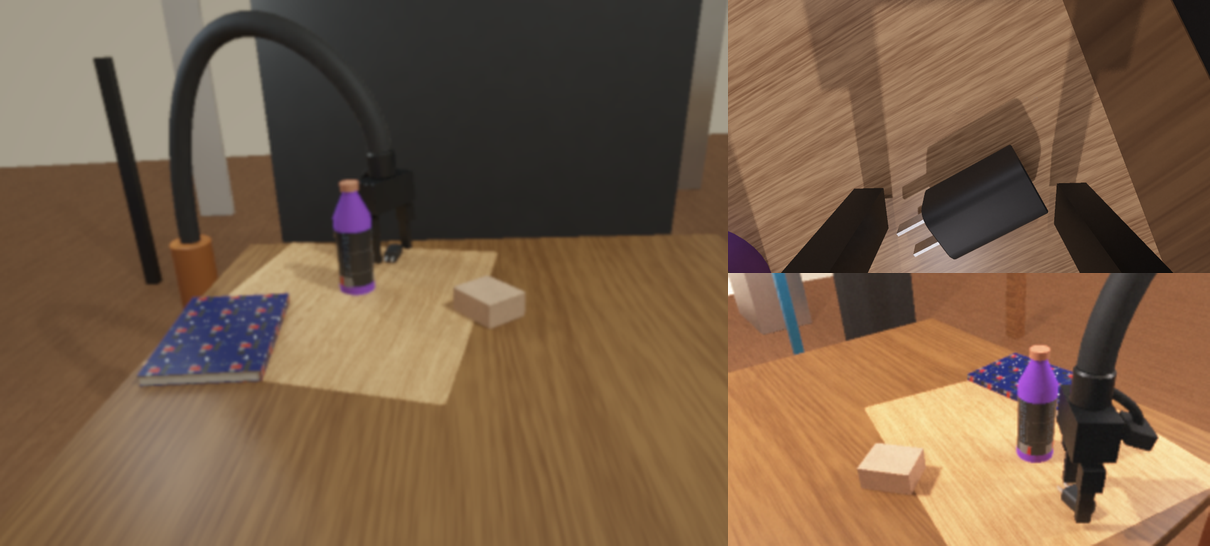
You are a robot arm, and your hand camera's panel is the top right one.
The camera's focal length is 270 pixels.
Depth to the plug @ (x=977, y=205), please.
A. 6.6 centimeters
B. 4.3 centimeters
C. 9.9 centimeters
C. 9.9 centimeters
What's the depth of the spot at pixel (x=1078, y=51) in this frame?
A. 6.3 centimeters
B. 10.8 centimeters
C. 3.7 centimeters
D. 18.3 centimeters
B. 10.8 centimeters
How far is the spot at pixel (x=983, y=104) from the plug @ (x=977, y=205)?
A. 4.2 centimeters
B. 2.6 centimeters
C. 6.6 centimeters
A. 4.2 centimeters
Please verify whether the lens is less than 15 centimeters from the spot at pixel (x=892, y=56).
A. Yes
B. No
A. Yes
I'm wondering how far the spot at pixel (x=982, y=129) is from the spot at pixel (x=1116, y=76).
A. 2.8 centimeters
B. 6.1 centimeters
B. 6.1 centimeters
